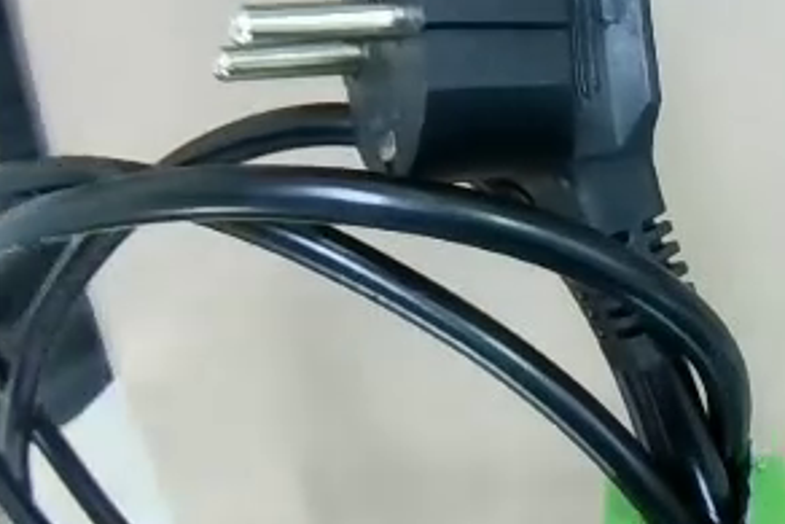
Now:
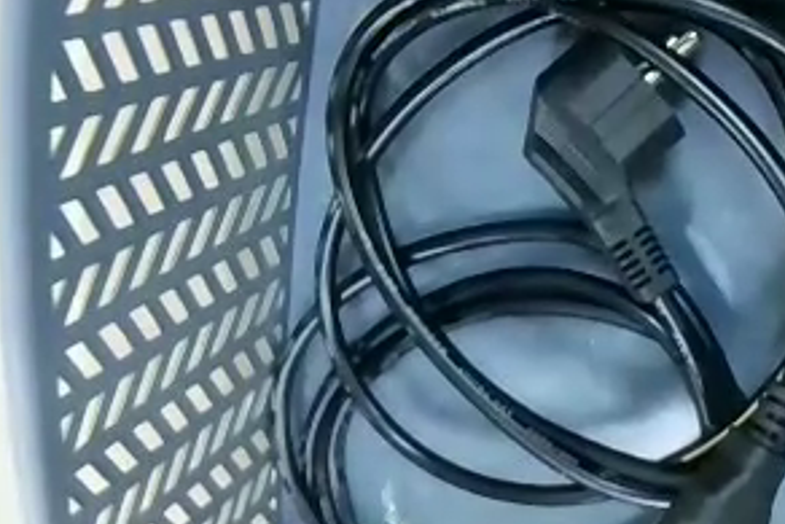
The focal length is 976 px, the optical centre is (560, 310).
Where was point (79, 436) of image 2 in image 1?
out of view
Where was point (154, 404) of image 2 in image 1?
out of view
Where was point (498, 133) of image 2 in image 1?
out of view
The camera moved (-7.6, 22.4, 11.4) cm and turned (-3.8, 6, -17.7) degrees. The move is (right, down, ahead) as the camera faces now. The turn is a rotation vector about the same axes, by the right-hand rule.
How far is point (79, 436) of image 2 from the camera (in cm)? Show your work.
Match in image 1: out of view, so can't triangulate
Depth ≈ 22.1 cm
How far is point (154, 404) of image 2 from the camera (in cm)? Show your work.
Match in image 1: out of view, so can't triangulate
Depth ≈ 25.1 cm
